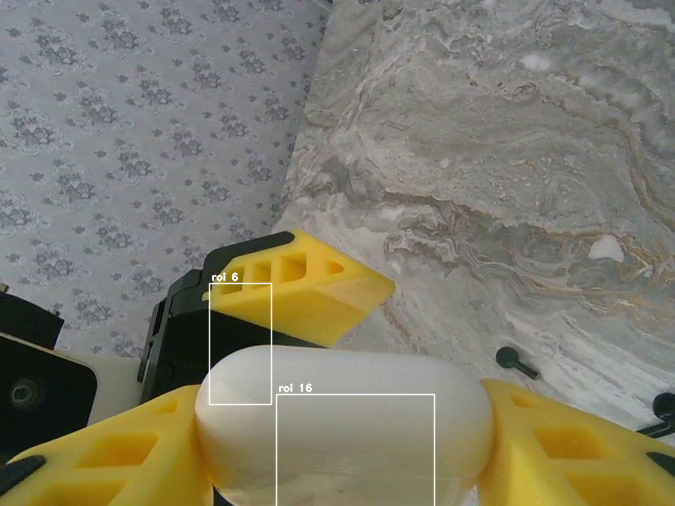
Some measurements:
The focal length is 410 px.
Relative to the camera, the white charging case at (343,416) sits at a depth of 71 millimeters.
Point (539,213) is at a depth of 317 millimeters.
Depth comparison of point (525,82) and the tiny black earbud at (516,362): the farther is point (525,82).
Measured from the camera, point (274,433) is 71 millimeters away.
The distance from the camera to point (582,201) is 291 millimeters.
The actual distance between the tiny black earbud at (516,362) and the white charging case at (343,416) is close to 268 millimeters.
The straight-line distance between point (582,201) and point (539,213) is 32 millimeters.
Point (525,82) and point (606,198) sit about 135 millimeters from each other.
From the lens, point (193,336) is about 147 millimeters away.
